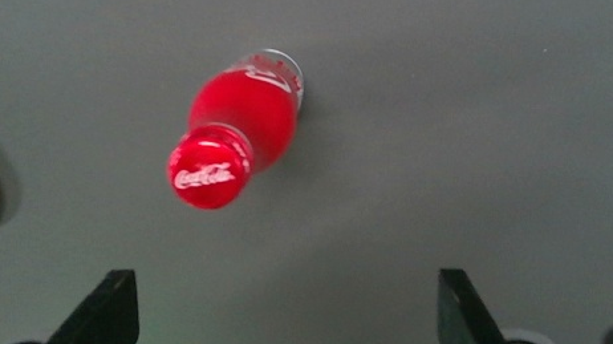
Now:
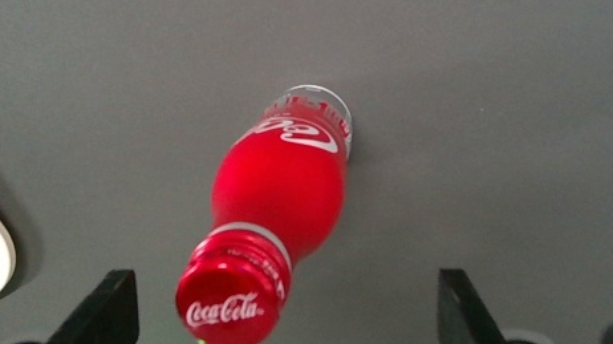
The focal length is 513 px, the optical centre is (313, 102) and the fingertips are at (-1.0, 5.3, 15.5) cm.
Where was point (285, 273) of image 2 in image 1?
[249, 158]
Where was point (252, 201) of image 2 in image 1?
[224, 113]
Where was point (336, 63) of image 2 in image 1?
[291, 31]
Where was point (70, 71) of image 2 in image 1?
[55, 29]
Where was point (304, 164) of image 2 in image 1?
[265, 94]
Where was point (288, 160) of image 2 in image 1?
[252, 89]
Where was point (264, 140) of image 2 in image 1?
[233, 76]
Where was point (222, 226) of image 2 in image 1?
[202, 124]
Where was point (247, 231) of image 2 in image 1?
[222, 126]
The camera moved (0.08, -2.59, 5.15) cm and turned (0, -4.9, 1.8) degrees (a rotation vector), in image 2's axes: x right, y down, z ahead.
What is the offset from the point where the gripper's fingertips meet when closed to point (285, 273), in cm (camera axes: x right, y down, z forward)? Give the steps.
Same point in image 1: (249, 158)
Lens distortion: small
With the camera's turn undone = (249, 158) rotated by (0, 4.9, -1.8) degrees = (295, 159)
Parallax in y = 159 − 273 = -114 px
Pixels from centre = 159 − 102 = 57 px
Depth = (focal length × move down − pixels from centre × move ahead) ÷ parallax = (513 × (-2.59) − 57 × 5.15) ÷ (-114) = (-1328.67 − 293.55) ÷ (-114) = -1622.22 ÷ (-114) = 14.2 cm
Right of the camera = (x − centre x) × depth ÷ focal length = (285 − 313) × 14.2 ÷ 513 = -0.8 cm
Down from the camera = (y − centre y) × depth ÷ focal length = (273 − 102) × 14.2 ÷ 513 = 4.7 cm
From the fingertips = (right, down, depth) − fingertips = (-0.8, 4.7, 14.2) − (-1.0, 5.3, 15.5) = (0.2, -0.6, -1.3) cm
Would the fingertips close on that exact spot? yes
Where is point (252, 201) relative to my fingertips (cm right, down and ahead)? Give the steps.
Same point in image 1: (224, 113)
Lens distortion: small
With the camera's turn undone = (224, 113) rotated by (0, 4.9, -1.8) degrees = (269, 115)
Parallax in y = 115 − 201 = -86 px
Pixels from centre = 115 − 102 = 13 px
Depth = (focal length × move down − pixels from centre × move ahead) ÷ parallax = (513 × (-2.59) − 13 × 5.15) ÷ (-86) = (-1328.67 − 66.95) ÷ (-86) = -1395.62 ÷ (-86) = 16.2 cm
Right of the camera = (x − centre x) × depth ÷ focal length = (252 − 313) × 16.2 ÷ 513 = -1.9 cm
Down from the camera = (y − centre y) × depth ÷ focal length = (201 − 102) × 16.2 ÷ 513 = 3.1 cm
From the fingertips = (right, down, depth) − fingertips = (-1.9, 3.1, 16.2) − (-1.0, 5.3, 15.5) = (-0.9, -2.2, 0.7) cm
Would the fingertips close on that exact spot? no
